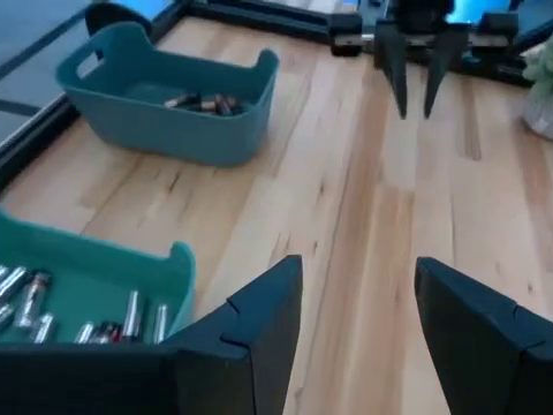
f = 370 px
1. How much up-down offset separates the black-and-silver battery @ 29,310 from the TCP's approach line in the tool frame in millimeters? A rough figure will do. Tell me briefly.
About 114 millimeters down.
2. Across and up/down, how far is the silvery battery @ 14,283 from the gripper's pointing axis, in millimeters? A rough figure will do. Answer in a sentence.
You'd move 263 millimeters to the left and 100 millimeters down.
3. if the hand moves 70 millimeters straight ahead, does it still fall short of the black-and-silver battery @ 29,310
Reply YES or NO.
YES
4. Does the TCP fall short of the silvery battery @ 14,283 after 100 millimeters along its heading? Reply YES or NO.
YES
